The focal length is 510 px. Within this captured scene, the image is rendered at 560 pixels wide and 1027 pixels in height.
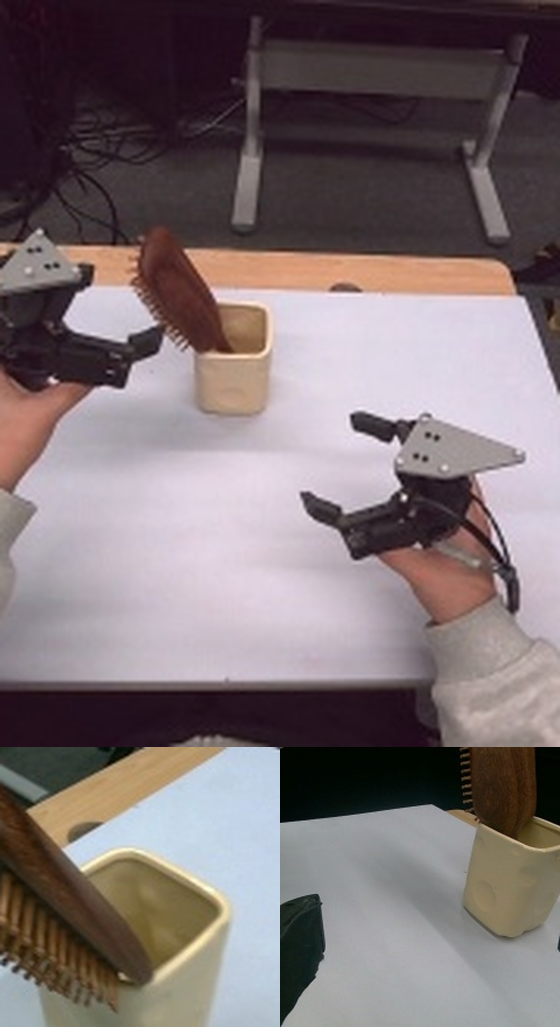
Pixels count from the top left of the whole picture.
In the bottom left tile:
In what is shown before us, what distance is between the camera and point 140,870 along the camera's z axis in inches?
11.37

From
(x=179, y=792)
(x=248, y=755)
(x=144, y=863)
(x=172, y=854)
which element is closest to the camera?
(x=144, y=863)

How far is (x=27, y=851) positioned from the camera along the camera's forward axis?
15.2 centimetres

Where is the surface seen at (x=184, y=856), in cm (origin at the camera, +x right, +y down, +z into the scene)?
(3.8, -2.7, 46.1)

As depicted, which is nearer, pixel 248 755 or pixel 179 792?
pixel 179 792

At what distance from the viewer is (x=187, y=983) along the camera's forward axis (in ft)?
0.803

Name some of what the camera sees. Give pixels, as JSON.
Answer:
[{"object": "hairbrush", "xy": [3, 858]}]

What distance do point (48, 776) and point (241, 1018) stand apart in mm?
1542

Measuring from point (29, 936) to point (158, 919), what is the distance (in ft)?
0.500

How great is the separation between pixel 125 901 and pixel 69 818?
0.837 ft

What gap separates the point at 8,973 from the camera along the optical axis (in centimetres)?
35.6

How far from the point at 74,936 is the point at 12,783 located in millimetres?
1603

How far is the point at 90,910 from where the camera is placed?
0.170 m

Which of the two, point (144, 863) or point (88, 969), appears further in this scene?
point (144, 863)

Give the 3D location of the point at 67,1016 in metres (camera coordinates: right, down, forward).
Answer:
(-0.040, 0.070, 0.270)

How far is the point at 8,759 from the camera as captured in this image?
184.5cm

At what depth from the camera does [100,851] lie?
46.4 cm

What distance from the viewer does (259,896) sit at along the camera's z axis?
1.395 feet
